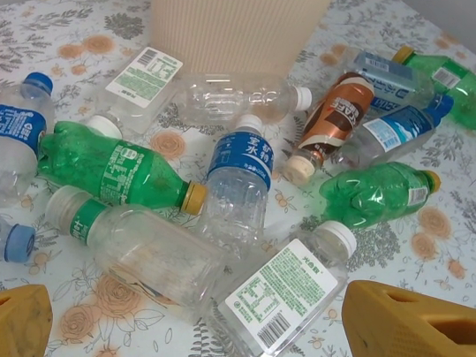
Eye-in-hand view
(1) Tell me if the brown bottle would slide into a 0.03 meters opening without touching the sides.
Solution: No.
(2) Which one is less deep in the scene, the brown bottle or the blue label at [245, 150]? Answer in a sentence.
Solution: Checking the brown bottle against the blue label at [245, 150], the one with less depth is the blue label.
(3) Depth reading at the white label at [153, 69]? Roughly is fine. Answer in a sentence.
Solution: Measured from the camera, the white label at [153, 69] is 0.41 meters away.
